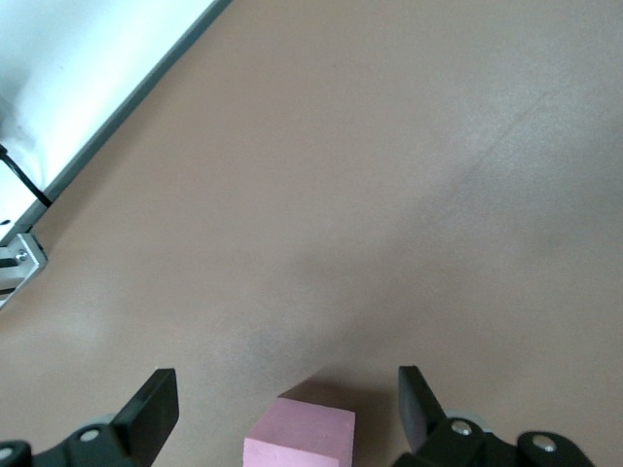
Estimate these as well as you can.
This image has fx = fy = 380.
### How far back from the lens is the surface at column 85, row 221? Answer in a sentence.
It's roughly 13.6 inches from the lens.

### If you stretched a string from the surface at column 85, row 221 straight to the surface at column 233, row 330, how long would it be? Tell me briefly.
Looks like 6.9 inches.

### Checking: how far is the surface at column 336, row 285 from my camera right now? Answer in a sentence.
It's about 11.1 inches away.

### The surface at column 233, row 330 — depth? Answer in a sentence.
The depth is 12.1 inches.

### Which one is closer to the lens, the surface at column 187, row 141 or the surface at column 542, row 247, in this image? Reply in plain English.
The surface at column 542, row 247, by the look of it.

